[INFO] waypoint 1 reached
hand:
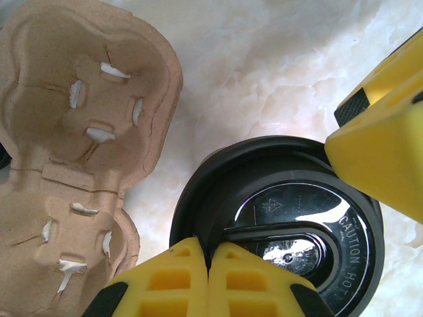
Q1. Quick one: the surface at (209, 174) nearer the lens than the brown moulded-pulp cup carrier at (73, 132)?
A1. Yep.

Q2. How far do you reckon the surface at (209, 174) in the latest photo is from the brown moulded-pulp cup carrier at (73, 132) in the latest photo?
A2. 5.8 inches.

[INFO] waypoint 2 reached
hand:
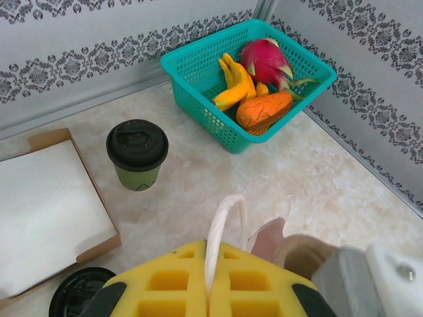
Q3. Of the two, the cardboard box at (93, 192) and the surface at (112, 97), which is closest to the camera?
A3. The cardboard box at (93, 192).

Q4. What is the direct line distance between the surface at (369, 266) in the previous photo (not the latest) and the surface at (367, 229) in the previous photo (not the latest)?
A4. 0.6 inches.

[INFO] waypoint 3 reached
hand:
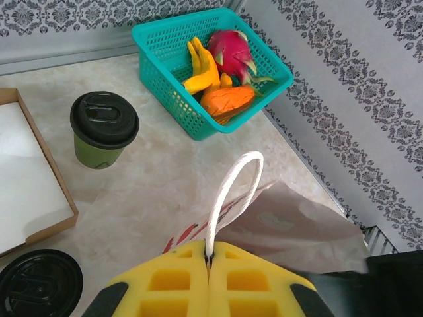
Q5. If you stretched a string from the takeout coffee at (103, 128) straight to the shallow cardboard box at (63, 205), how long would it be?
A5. 4.7 inches.

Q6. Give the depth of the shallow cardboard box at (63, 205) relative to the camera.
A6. 13.7 inches.

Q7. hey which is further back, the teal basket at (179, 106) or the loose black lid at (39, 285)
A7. The teal basket.

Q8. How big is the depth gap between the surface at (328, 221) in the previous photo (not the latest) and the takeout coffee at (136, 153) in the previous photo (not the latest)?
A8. 5.9 inches.

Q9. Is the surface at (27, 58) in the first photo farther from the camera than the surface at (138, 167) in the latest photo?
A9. Nope.

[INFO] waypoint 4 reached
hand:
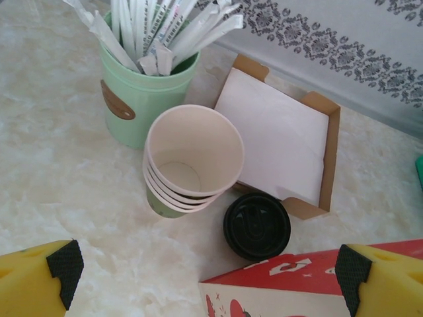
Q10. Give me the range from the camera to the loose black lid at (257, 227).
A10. 14.2 inches.

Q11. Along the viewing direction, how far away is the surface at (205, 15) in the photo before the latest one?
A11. 24.0 inches.

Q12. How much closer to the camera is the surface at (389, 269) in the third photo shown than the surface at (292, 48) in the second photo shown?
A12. 19.1 inches.

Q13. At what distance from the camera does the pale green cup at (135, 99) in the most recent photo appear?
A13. 10.8 inches.

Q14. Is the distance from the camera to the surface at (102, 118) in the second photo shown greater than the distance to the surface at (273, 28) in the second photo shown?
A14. Nope.

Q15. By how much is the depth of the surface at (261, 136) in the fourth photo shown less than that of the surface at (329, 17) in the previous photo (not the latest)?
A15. 7.0 inches.

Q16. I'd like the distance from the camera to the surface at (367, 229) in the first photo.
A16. 3.9 inches.

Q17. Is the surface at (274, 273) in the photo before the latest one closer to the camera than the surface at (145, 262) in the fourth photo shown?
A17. Yep.

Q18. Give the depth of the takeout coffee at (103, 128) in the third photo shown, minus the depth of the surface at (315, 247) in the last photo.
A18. -2.7 inches.

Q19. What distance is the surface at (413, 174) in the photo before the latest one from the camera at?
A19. 23.8 inches.

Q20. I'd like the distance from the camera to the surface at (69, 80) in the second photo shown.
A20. 19.9 inches.

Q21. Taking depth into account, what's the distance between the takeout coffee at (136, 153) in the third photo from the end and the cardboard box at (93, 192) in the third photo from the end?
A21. 4.4 inches.

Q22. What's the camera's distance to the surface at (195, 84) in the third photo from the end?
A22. 24.4 inches.

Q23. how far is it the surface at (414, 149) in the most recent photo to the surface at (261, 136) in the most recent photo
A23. 15.4 inches.

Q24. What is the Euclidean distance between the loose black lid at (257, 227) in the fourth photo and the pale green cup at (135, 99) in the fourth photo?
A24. 9.1 inches.

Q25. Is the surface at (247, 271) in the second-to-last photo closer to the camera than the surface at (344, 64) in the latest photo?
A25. Yep.

